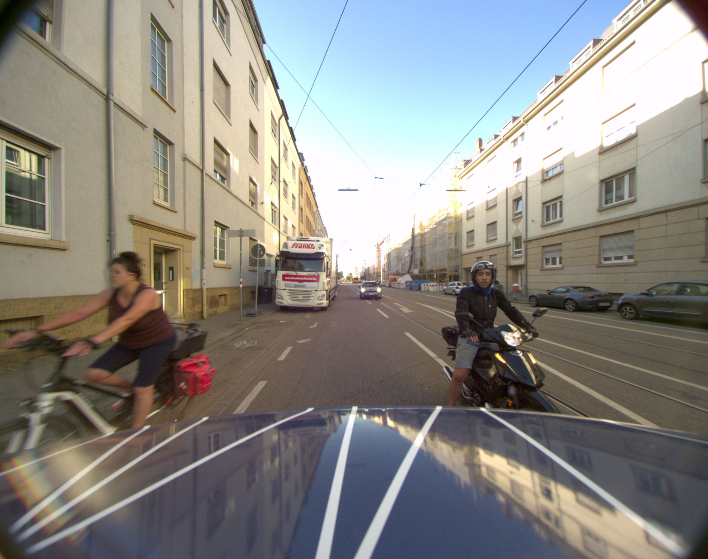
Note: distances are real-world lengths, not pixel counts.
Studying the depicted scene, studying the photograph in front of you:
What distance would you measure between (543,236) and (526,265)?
2714 millimetres

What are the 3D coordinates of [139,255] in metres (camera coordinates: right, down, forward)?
(-5.54, -0.69, 6.39)

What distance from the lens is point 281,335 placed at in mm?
7644

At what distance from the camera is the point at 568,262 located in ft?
53.8

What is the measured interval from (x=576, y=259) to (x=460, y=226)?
16127mm

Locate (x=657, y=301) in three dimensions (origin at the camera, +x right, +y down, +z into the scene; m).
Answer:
(10.59, 0.68, 8.71)

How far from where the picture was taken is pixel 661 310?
858cm

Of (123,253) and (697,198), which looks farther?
(697,198)

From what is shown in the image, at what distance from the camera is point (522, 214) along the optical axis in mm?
22366

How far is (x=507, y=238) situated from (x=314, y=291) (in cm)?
1969

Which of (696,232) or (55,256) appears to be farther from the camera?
(696,232)

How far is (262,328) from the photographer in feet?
28.5

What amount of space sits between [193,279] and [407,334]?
7517 mm

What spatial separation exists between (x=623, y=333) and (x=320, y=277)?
10660mm

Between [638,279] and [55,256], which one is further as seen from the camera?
[638,279]

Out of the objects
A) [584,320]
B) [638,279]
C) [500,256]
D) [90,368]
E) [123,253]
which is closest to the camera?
[90,368]

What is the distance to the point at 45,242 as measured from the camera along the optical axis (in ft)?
14.8

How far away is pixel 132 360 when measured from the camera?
2069mm

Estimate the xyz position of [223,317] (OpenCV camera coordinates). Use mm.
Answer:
(-5518, 1463, 10361)

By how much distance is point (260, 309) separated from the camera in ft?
43.0

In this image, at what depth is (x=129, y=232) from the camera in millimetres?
6065

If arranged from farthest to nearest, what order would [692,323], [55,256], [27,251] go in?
[692,323]
[55,256]
[27,251]

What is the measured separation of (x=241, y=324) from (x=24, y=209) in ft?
18.3
